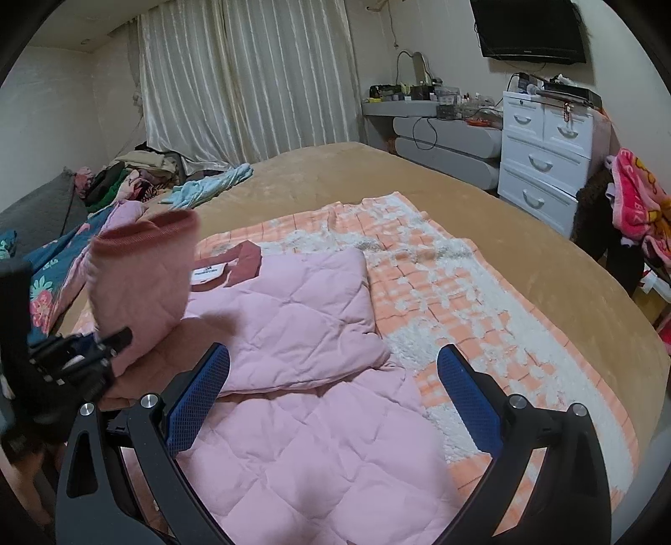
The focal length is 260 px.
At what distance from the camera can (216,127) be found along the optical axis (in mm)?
2046

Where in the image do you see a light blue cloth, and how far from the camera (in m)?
(210, 189), 0.986 m

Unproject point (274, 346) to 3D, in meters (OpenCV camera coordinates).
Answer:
(-0.064, 0.078, 0.267)

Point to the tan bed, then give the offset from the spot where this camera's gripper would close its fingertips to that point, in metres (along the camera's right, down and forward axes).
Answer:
(344, 176), offset (0.036, -0.381, 0.726)

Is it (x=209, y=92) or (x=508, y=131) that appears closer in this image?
(x=508, y=131)

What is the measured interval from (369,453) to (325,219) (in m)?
0.470

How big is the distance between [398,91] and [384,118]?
0.375 metres

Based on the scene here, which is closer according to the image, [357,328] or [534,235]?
[357,328]

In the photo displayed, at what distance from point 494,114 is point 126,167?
8.834ft

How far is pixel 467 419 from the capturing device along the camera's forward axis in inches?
2.89

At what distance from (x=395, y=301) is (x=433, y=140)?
63.54 inches

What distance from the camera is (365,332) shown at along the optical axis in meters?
0.276

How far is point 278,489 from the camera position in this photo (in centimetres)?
15.6

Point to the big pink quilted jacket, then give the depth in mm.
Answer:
(302, 377), 240 mm

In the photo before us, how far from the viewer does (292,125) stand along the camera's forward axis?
7.462 feet

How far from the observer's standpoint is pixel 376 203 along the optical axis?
0.618 m

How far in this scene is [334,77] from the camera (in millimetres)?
2066

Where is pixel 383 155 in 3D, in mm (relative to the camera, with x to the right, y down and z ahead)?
(226, -543, 1068)

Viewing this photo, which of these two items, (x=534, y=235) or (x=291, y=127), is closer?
(x=534, y=235)

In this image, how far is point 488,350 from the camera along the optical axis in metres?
0.254
